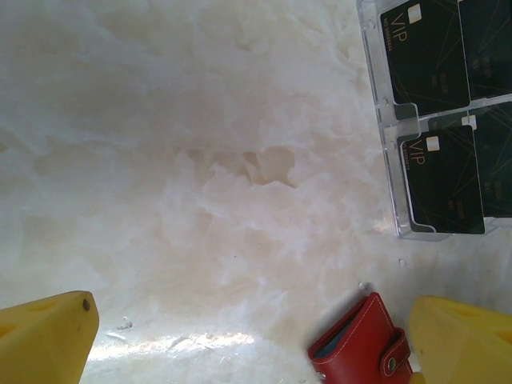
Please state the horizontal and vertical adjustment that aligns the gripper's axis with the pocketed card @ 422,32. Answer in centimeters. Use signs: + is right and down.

(12.4, -7.9)

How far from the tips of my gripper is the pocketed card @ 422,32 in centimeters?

24.1

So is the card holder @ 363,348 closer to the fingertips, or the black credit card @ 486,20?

card holder

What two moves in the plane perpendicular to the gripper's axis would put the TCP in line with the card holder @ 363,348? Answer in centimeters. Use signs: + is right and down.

(8.3, 13.4)

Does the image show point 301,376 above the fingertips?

no

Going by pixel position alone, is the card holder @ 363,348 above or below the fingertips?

below

